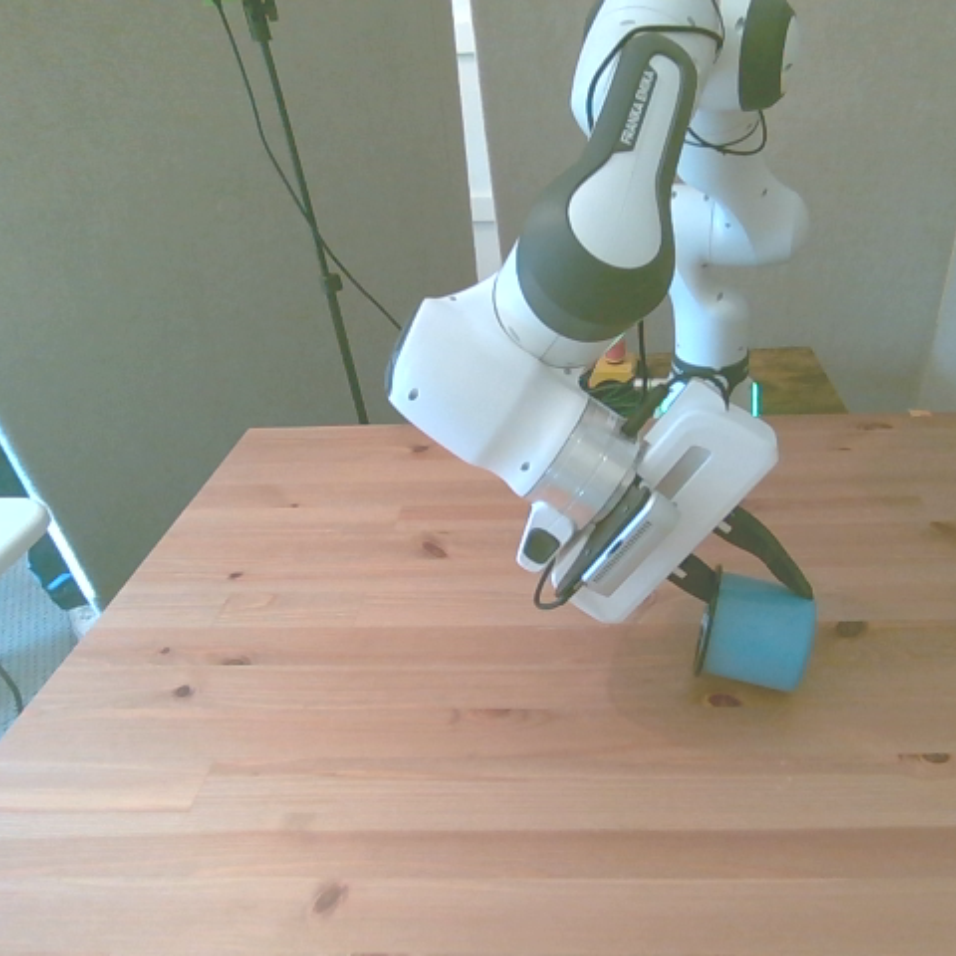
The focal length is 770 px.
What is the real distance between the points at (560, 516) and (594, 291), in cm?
15.7
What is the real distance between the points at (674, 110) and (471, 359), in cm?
22.3
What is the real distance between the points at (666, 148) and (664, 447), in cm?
19.6
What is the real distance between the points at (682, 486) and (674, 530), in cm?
3.7
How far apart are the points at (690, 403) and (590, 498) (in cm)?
9.1
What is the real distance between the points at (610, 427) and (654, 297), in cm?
9.3
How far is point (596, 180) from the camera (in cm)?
46.8
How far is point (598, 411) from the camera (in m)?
0.526
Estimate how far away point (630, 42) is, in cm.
54.2
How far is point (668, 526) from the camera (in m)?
0.549
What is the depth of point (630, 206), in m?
0.464
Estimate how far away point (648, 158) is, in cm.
49.9
